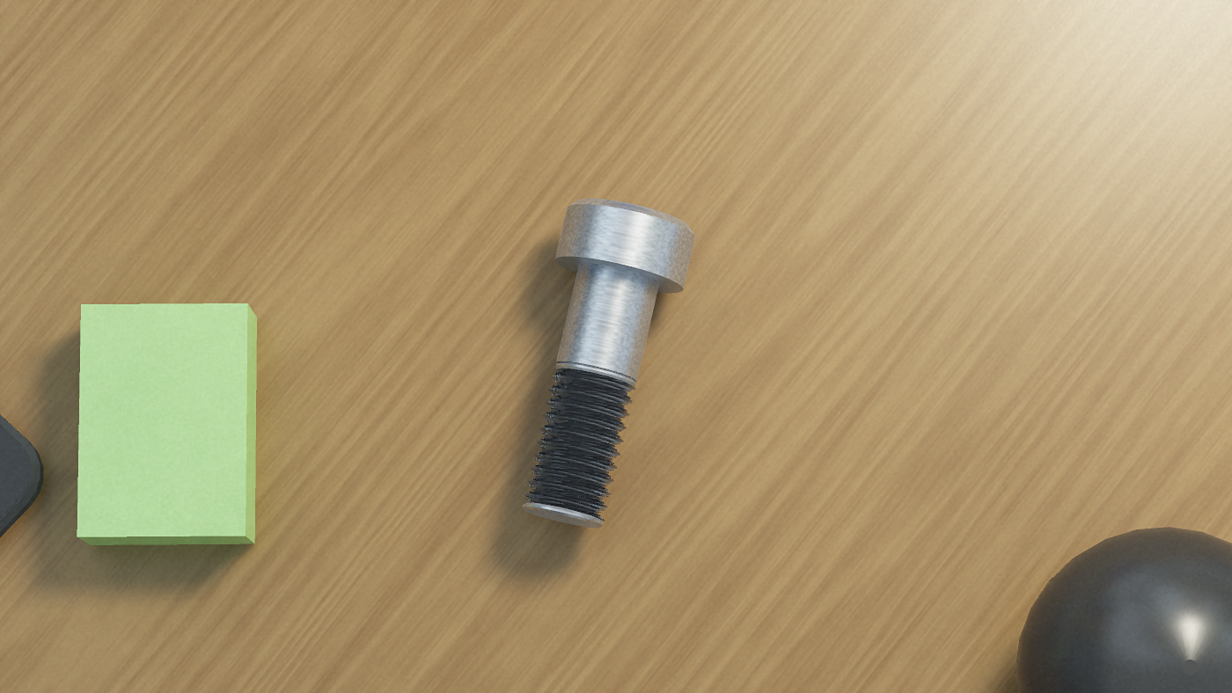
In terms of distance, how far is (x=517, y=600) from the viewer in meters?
0.791

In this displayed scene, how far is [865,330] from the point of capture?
801mm

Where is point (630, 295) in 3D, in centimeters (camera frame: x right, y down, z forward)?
(0.3, -1.2, 77.7)

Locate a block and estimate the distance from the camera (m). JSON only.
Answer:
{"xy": [167, 424], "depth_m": 0.776}

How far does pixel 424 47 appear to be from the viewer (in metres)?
0.811

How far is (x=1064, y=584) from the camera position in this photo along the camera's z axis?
74.6cm

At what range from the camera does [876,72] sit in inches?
31.90

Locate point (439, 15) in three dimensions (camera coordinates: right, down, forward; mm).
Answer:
(-43, -80, 812)

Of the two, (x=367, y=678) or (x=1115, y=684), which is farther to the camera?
(x=367, y=678)

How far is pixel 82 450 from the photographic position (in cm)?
77.5

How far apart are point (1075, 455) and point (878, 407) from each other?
4.8cm

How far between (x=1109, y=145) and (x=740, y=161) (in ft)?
0.291

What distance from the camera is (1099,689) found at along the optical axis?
72.8cm

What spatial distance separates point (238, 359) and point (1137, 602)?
0.213m

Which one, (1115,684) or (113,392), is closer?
(1115,684)

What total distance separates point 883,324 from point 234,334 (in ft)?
0.506

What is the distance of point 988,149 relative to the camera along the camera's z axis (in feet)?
2.650
